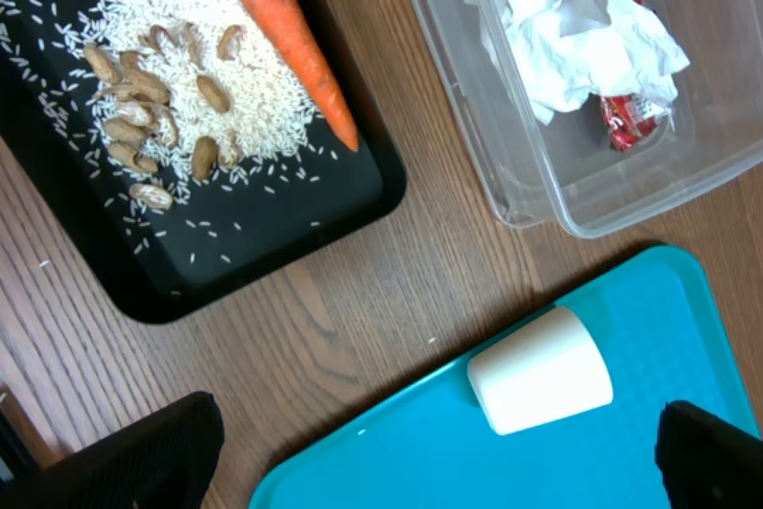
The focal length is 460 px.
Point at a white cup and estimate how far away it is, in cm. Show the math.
Location: (539, 375)
Edges: (481, 402), (596, 349)
Size in the image = √((596 − 481)² + (402 − 349)²) = 127 px
Physical size ≈ 9.0 cm
Distance from the camera = focal length × physical size ÷ size in the image = 460 × 9.0 ÷ 127 = 32.6 cm
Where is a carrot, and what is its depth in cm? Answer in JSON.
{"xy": [271, 20], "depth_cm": 27.1}
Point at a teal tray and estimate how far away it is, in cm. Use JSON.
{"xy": [418, 454], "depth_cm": 36.1}
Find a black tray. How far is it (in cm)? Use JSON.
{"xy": [158, 284], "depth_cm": 29.9}
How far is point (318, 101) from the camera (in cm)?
29.4
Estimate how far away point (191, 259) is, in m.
0.30
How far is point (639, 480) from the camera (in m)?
0.42
